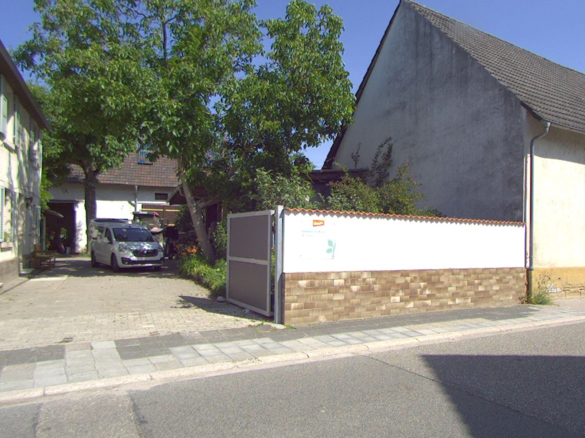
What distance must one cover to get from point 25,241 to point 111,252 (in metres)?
3.16

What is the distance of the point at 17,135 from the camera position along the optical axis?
1389cm

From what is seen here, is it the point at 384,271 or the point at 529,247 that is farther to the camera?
the point at 529,247

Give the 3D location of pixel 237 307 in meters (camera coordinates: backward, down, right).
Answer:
(-8.29, 1.67, -1.07)

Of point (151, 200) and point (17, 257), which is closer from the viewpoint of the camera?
point (17, 257)

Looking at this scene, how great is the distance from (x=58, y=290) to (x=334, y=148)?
12385 millimetres

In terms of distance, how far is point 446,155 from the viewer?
12988 millimetres

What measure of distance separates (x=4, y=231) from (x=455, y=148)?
13.1 meters

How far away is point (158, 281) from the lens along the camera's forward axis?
1230cm

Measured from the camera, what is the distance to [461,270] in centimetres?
939

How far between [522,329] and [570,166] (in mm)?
6586

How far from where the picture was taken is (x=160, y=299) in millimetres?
9089

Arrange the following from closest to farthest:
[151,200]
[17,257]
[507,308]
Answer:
[507,308] → [17,257] → [151,200]

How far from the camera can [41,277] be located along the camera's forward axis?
1274 cm

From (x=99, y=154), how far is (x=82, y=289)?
13842 millimetres

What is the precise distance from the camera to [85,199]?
25.5 meters

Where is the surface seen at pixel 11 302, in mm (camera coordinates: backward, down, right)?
(-8404, 1570, -5460)

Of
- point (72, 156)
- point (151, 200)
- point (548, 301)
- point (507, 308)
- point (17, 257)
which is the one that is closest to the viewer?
point (507, 308)

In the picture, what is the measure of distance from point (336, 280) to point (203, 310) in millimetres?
2518

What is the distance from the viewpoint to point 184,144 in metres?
13.3

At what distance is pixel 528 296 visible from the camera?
10.3 metres

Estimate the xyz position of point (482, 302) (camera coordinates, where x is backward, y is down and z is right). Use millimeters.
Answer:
(-9629, 1833, 4356)

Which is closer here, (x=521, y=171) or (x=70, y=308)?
(x=70, y=308)
